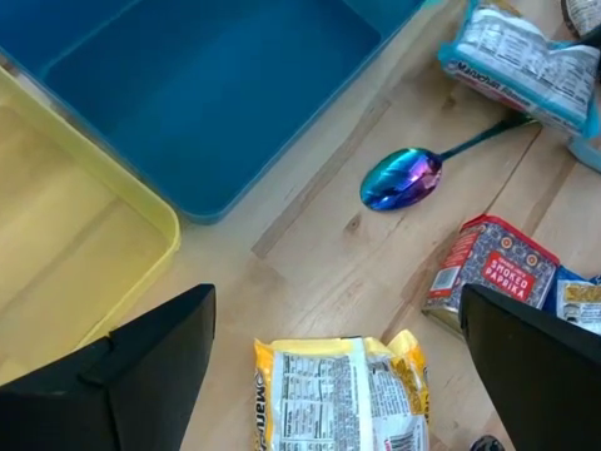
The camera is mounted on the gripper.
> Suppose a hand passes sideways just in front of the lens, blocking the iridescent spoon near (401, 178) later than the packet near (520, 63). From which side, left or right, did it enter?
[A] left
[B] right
[B] right
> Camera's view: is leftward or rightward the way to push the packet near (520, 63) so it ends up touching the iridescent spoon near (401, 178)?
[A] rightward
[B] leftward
[B] leftward
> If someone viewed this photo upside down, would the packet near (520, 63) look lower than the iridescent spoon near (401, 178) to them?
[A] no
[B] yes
[B] yes
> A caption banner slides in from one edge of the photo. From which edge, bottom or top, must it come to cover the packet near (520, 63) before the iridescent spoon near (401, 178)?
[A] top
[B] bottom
[A] top
